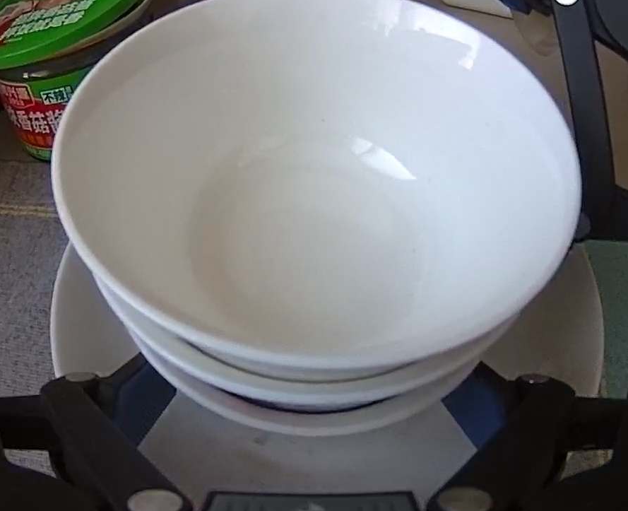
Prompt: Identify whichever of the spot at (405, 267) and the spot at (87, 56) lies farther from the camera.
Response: the spot at (87, 56)

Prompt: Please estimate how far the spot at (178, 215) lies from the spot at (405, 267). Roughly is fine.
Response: approximately 0.06 m

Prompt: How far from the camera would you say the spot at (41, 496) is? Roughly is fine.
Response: approximately 0.06 m

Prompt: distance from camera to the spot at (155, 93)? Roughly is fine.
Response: approximately 0.12 m

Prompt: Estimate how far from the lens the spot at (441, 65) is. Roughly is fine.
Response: approximately 0.13 m

